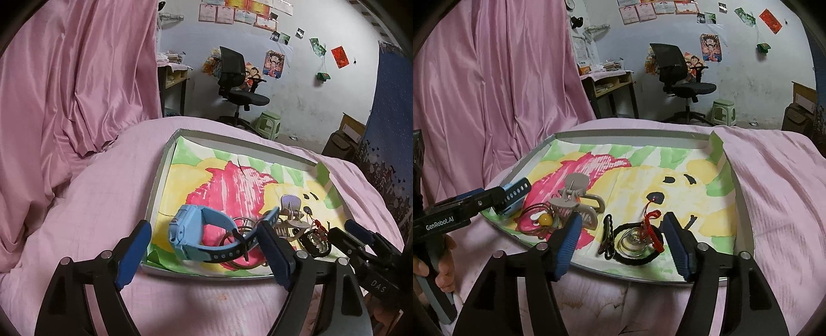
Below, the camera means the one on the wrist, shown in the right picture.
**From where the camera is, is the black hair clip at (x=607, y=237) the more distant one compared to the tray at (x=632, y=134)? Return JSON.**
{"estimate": false}

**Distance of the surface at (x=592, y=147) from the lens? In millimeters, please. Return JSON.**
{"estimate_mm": 327}

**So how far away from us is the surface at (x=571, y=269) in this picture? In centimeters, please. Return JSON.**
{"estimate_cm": 13.5}

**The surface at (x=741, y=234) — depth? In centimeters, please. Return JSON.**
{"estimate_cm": 11.9}

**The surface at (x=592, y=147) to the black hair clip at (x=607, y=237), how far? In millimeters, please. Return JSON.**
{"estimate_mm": 213}

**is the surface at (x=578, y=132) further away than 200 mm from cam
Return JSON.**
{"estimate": true}

